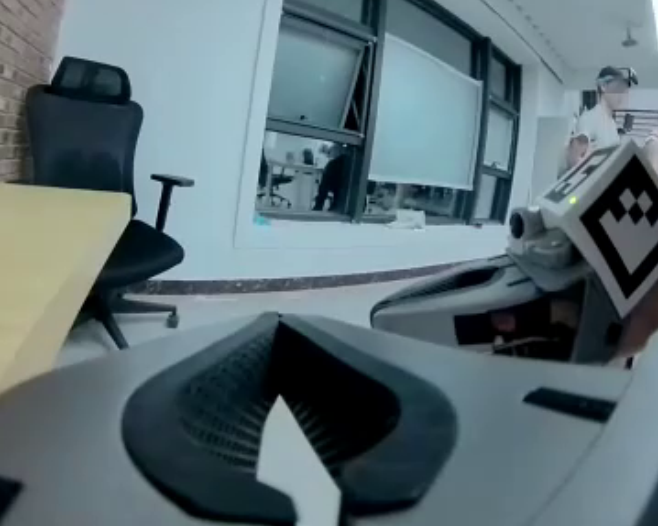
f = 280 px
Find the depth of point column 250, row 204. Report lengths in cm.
Estimated at 147.2 centimetres.
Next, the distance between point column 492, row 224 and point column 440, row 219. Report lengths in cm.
Around 88.2 centimetres.
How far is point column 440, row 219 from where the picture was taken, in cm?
I'd say 304.7 centimetres.
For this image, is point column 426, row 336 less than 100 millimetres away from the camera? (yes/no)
no
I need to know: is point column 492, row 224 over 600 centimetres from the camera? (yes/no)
no
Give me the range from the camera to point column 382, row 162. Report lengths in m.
It's about 2.263 metres away.
